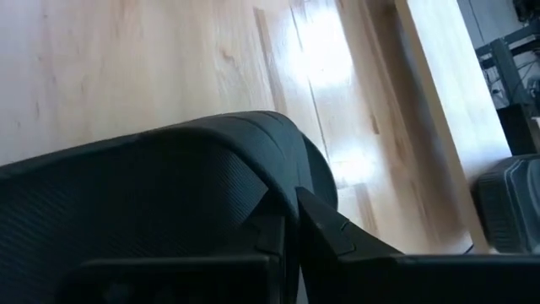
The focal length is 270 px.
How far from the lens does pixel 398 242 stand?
0.841 ft

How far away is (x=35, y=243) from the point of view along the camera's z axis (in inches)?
4.14

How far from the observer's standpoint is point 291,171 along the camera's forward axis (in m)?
0.112

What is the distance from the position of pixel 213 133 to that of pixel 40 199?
76 mm

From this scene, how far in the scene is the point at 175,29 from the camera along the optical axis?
6.78 inches

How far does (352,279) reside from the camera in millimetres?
50

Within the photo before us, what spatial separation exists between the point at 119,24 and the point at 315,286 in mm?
164

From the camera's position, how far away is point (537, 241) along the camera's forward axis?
0.235m

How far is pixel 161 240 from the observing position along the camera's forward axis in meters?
0.124

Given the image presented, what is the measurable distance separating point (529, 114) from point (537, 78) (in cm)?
163.6

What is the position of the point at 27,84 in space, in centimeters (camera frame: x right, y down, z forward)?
(-10.7, -2.9, 12.1)

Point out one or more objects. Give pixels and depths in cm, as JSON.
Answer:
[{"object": "ribbed black strap", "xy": [169, 186], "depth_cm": 12.6}]

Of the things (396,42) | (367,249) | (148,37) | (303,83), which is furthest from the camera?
(396,42)

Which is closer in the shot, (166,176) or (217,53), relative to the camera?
(166,176)

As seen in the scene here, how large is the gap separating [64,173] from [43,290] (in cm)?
4.6

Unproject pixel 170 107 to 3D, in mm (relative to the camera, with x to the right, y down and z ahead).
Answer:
(-56, -25, 158)

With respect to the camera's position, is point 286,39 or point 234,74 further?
point 286,39

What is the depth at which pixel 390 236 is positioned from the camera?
251 millimetres
